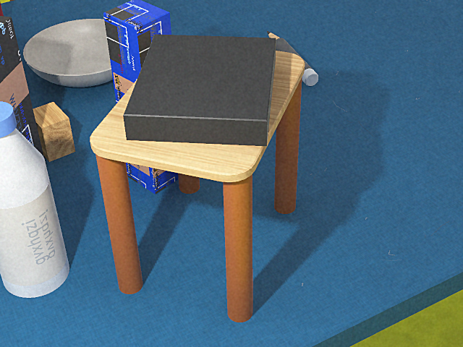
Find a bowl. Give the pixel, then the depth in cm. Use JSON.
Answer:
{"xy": [71, 53], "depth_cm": 91.7}

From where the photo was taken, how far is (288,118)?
610mm

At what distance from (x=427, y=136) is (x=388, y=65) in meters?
0.153

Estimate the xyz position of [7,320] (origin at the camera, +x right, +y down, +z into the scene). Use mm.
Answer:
(-184, 121, 584)

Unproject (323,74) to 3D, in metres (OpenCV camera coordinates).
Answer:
(0.113, -0.123, 0.878)

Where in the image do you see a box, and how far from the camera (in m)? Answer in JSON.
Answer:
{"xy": [203, 91], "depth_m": 0.514}

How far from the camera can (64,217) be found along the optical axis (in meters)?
0.682

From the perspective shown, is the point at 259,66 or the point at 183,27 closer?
the point at 259,66

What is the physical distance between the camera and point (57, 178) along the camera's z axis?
28.67 inches

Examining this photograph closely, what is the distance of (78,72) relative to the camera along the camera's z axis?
2.901ft

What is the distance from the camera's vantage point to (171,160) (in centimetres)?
48.7

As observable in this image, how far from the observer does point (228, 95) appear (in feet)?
1.671

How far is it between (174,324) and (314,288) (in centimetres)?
12.2

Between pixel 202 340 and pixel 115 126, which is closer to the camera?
pixel 115 126

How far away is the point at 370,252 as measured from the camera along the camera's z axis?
0.637 m

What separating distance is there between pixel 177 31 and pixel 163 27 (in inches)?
14.39

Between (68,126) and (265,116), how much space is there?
1.046ft

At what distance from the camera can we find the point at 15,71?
647 mm

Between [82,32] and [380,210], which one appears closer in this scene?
[380,210]
